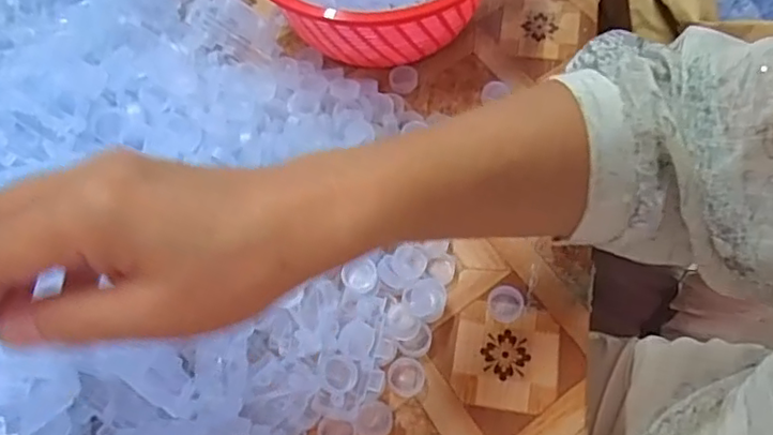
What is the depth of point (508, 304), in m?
0.382
